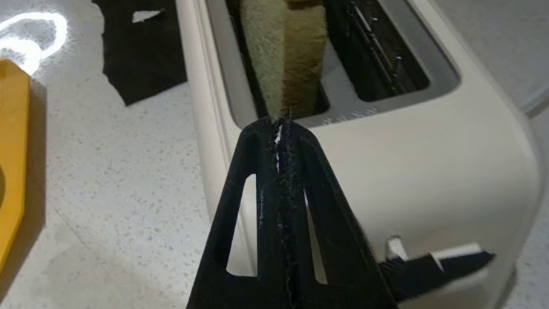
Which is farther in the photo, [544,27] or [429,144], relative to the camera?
[544,27]

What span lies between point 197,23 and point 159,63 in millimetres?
242

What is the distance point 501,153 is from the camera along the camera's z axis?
17.5 cm

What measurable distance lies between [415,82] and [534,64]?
0.925 ft

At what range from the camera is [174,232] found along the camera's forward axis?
0.341m

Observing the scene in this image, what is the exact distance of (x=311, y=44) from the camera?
19.5 centimetres

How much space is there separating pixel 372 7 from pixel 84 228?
254 mm

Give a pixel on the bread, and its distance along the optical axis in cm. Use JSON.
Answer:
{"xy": [288, 3], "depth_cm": 18.7}

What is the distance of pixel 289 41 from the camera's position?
192mm

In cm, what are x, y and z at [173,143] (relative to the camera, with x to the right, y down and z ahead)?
(-8.5, -0.9, 39.4)

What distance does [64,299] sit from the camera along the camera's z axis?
31.7 centimetres

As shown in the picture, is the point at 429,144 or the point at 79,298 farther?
the point at 79,298

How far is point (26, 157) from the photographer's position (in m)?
0.405

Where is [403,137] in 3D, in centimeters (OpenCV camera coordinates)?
(4.6, -0.6, 17.9)

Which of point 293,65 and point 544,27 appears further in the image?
point 544,27

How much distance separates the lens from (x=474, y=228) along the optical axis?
0.591 feet

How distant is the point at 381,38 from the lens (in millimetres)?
248

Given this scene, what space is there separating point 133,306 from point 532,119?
33.7 cm
